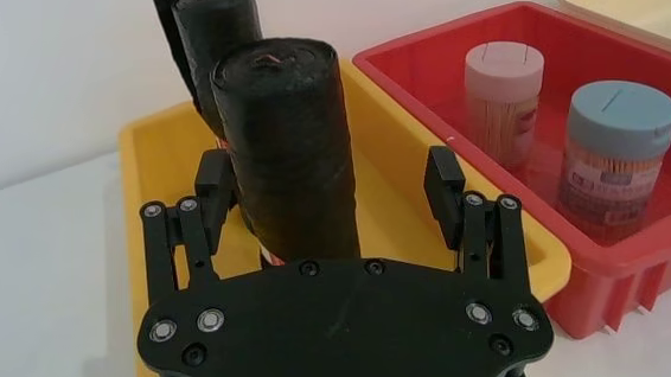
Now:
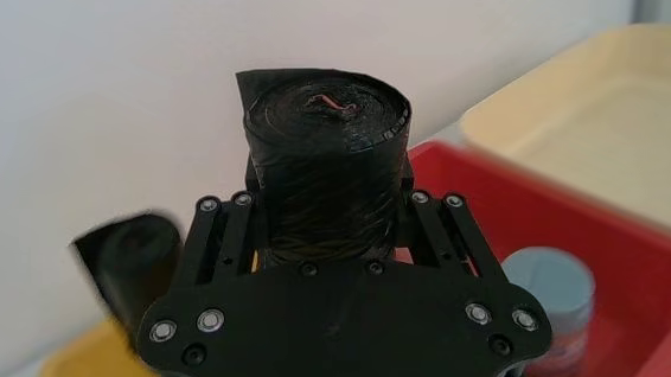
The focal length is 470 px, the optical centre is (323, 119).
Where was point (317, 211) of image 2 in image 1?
moved
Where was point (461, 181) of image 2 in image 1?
[546, 44]
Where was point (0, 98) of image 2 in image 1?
out of view
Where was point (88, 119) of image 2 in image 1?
out of view
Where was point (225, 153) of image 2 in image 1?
out of view
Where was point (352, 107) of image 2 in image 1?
moved
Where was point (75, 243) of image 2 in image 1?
out of view
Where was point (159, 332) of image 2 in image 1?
on the gripper
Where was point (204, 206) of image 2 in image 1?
on the gripper
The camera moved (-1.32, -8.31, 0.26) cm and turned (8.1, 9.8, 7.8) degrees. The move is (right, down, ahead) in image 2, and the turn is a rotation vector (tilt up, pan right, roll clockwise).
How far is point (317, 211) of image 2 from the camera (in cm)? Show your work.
Same point in image 1: it moved, so can't triangulate
Estimated depth ≈ 13.8 cm
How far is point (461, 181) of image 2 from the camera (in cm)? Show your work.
Same point in image 1: (546, 44)
Lens distortion: small
Corrected for the turn = (546, 44) rotated by (-8.1, -9.8, -7.8) degrees = (445, 91)
Parallax in y = 91 - 181 = -90 px
Pixels from centre = 91 - 119 = -28 px
Depth = (focal length · move down - pixels from centre · move ahead) / parallax = (470 · (-8.31) - (-28) · 0.26) / (-90) = (-3905.7 - (-7.28)) / (-90) = -3898.42 / (-90) = 43.3 cm
